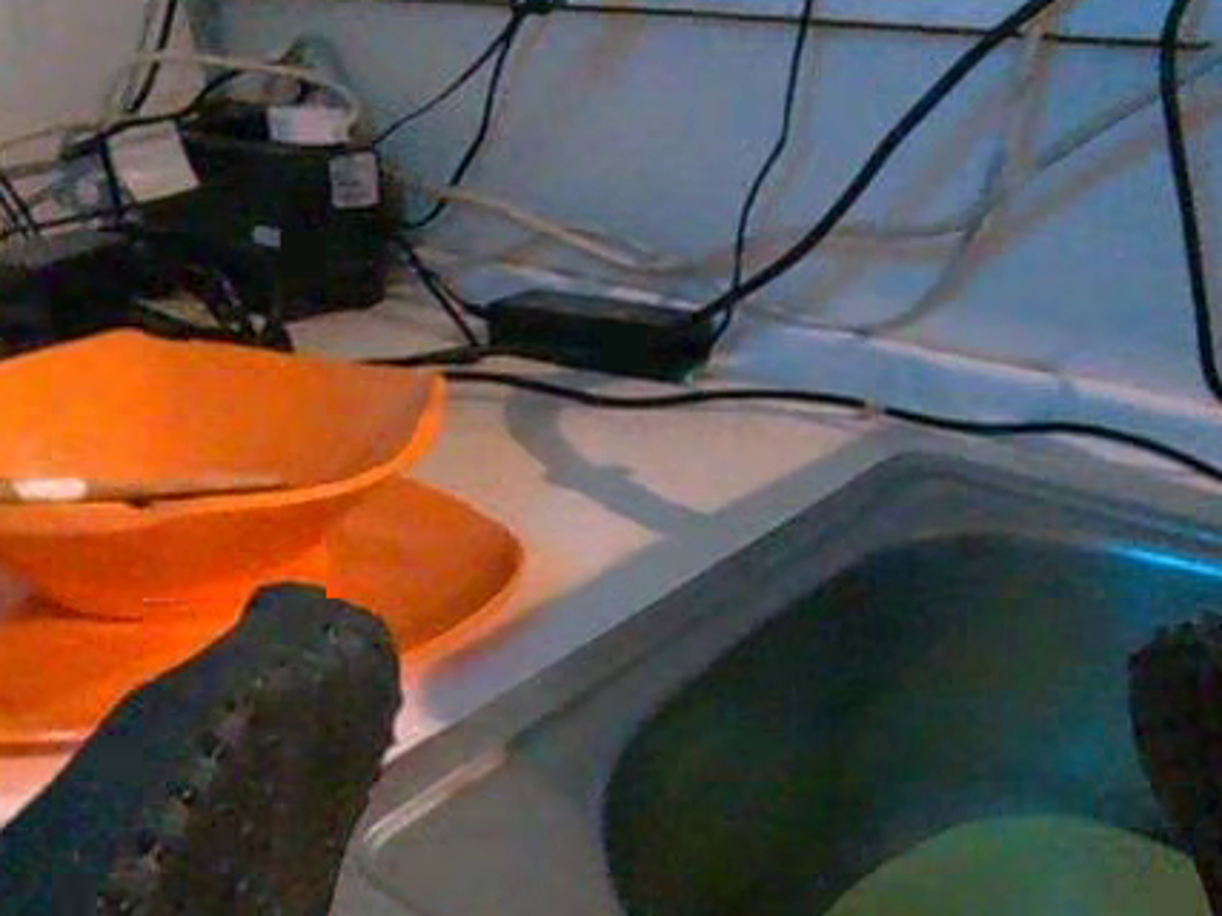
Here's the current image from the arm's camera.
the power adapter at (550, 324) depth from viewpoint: 66.3 cm
